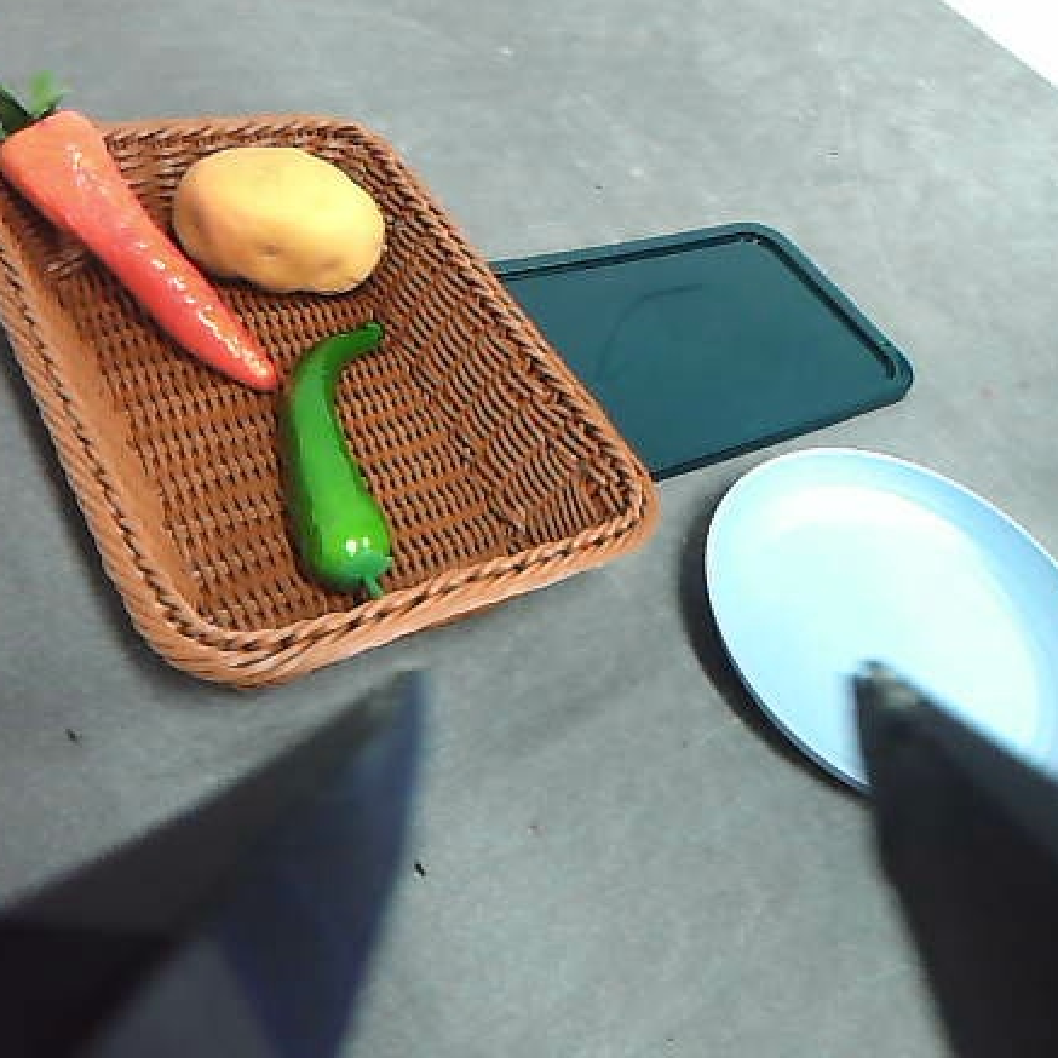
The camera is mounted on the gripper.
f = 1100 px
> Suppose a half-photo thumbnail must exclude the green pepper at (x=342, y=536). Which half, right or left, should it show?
Right
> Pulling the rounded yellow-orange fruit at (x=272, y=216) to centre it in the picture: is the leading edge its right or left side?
Right
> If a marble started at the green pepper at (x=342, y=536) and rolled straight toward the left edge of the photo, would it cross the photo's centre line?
No
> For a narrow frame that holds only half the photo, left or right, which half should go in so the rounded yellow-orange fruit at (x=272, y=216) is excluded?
Right
